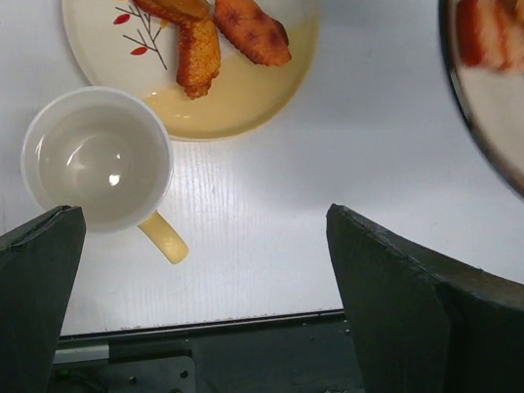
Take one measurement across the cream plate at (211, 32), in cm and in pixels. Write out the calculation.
Actual size ≈ 20.8 cm
Edges: (66, 32), (317, 32)
Apparent size = 317 - 66 = 251 px
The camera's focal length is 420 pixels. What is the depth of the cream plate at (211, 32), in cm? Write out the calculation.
Distance from the camera = focal length · actual size / apparent size = 420 · 20.8 / 251 = 34.8 cm
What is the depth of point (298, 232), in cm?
36.5
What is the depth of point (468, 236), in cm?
41.0
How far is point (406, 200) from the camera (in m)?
0.393
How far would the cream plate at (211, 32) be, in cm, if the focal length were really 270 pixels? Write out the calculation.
Distance from the camera = focal length · actual size / apparent size = 270 · 20.8 / 251 = 22.4 cm
